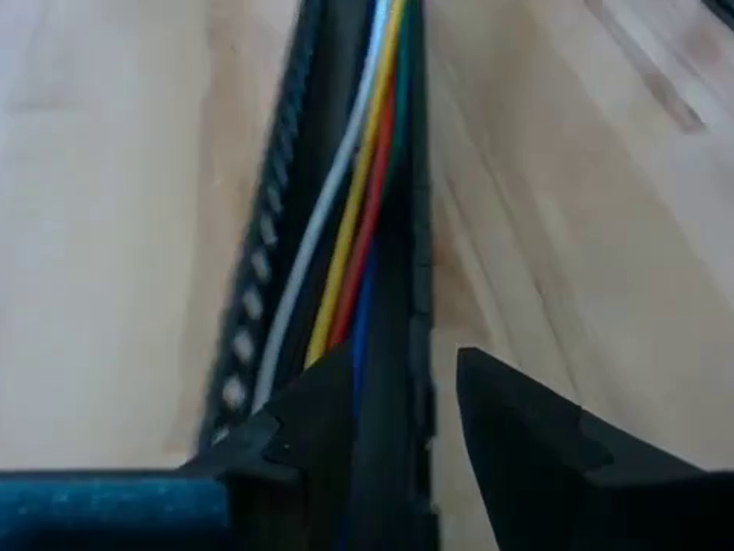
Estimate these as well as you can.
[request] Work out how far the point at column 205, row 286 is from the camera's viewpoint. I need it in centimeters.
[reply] It's 17.9 centimeters away.
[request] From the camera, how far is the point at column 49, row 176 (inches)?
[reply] Around 8.1 inches.
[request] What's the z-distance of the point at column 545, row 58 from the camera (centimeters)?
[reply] 26.5 centimeters or so.
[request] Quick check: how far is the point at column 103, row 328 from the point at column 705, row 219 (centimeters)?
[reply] ~23.8 centimeters
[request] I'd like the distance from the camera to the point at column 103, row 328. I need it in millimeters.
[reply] Around 169 millimeters.
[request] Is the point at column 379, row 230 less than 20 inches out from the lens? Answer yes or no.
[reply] Yes
